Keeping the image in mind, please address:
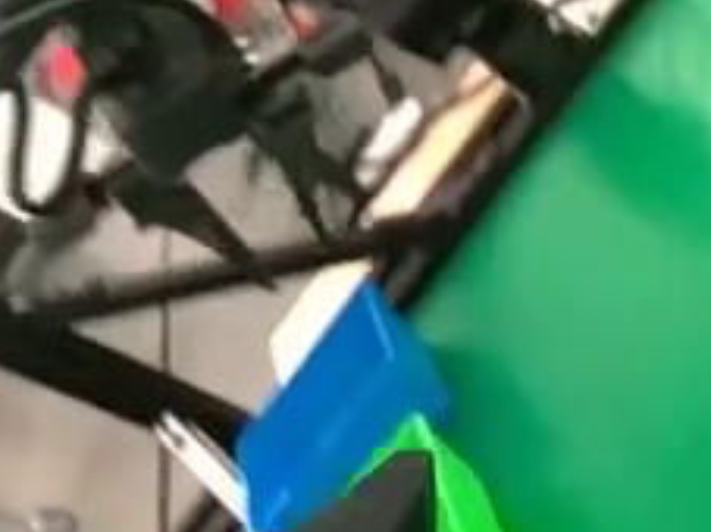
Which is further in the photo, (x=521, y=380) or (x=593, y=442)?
(x=521, y=380)

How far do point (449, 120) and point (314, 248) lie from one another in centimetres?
18.8

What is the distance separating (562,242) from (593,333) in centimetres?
9.2

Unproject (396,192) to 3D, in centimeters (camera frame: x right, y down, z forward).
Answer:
(3.8, -6.2, 86.8)

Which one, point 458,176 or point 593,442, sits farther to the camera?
point 458,176

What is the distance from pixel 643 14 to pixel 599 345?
26.4 centimetres

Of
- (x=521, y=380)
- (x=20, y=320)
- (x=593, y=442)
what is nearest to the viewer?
(x=593, y=442)

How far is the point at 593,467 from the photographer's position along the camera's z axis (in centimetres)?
50.2

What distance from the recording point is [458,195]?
73.8 cm

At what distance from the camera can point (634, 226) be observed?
0.574 meters

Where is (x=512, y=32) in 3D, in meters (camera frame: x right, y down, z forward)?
(0.108, -0.158, 0.689)

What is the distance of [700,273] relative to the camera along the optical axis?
1.658ft

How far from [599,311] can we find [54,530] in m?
4.199

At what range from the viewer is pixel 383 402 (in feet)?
1.996

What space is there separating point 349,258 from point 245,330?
284.0 cm

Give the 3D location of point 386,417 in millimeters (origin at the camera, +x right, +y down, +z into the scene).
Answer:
(21, 92, 611)

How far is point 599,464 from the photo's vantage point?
501mm

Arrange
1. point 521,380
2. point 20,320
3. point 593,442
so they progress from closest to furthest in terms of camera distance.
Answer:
point 593,442 → point 521,380 → point 20,320

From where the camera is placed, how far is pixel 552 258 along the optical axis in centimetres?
63.5

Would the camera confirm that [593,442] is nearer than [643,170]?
Yes

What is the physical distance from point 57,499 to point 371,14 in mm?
4312

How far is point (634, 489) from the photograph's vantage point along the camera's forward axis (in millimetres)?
470

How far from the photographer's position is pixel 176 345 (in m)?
4.179
